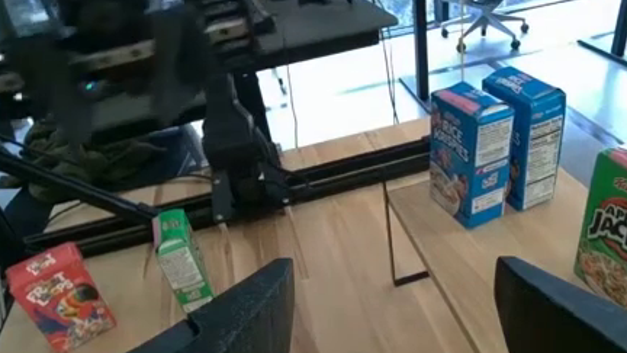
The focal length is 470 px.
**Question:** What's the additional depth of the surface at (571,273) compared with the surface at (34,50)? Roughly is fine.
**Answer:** 80 millimeters

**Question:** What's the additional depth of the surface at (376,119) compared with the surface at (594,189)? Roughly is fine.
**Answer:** 2422 millimeters

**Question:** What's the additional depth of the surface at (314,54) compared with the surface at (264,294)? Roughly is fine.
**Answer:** 1024 millimeters

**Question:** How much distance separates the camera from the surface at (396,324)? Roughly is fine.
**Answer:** 554 millimeters

